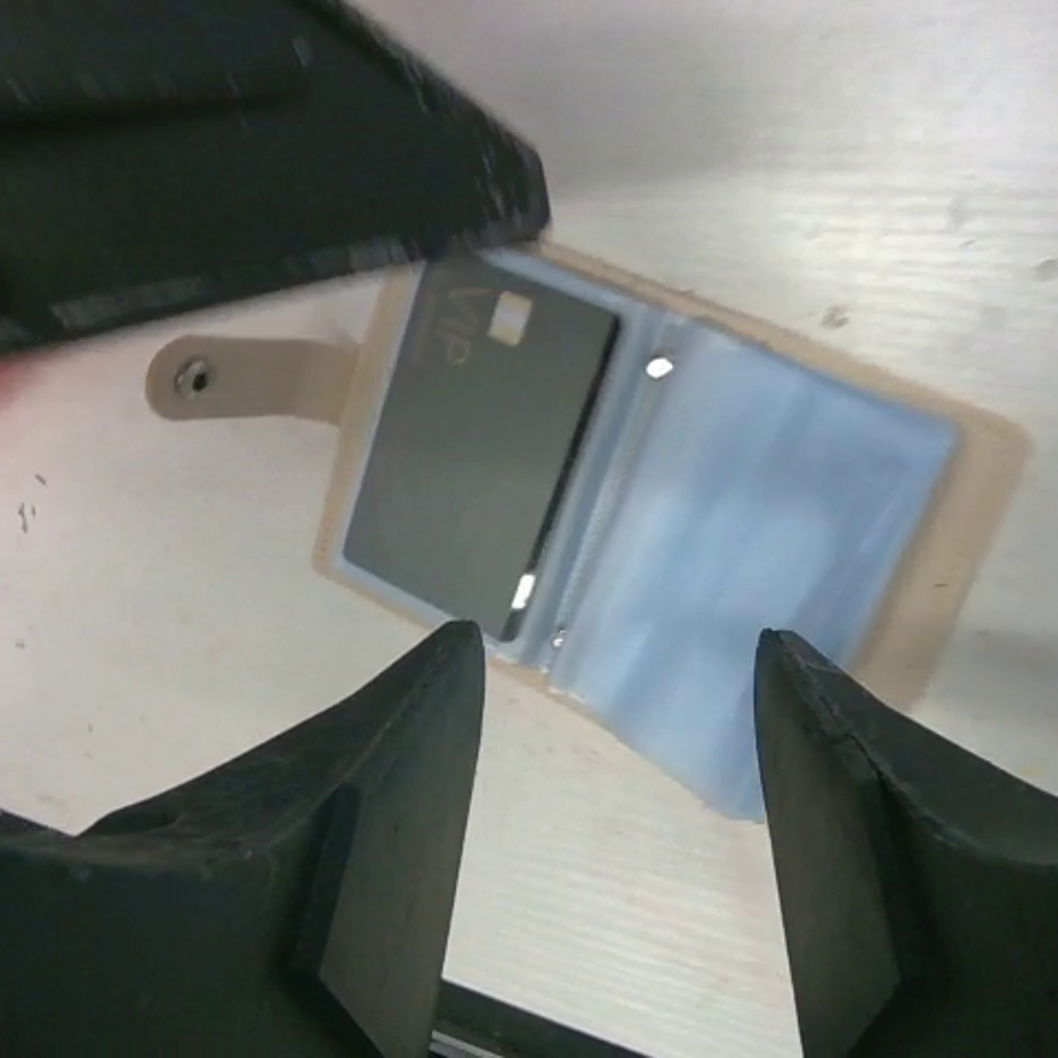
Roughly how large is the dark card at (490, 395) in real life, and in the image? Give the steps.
True size: about 8.7 cm
Opposite edges: (423, 599), (528, 280)
Apparent size = sqrt((528 - 423)^2 + (599 - 280)^2) = 336 px
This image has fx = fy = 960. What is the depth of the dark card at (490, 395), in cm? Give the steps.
Distance from the camera = focal length * true size / apparent size = 960 * 8.7 / 336 = 24.9 cm
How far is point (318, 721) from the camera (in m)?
0.101
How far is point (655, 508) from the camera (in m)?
0.228
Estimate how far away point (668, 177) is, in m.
0.218
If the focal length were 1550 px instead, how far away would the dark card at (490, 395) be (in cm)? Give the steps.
Distance from the camera = focal length * true size / apparent size = 1550 * 8.7 / 336 = 40.1 cm
